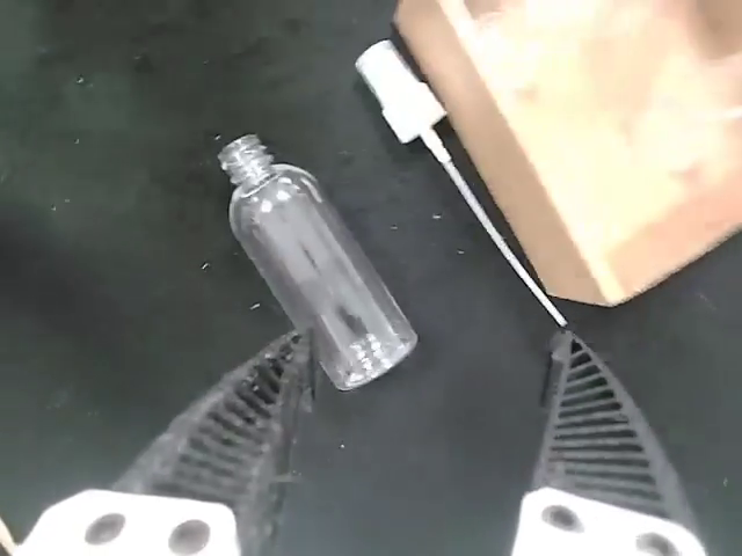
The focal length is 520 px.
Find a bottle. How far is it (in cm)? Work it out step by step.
Pixel: (314, 271)
Endpoints: (231, 142), (385, 372)
Size in pixels = √((385 - 231)² + (372 - 142)²) = 277 px
Physical size ≈ 11.4 cm
Distance from the camera = focal length · physical size / size in pixels = 520 · 11.4 / 277 = 21.4 cm
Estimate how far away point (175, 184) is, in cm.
23.4
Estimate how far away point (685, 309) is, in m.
0.270
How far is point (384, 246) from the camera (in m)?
0.248
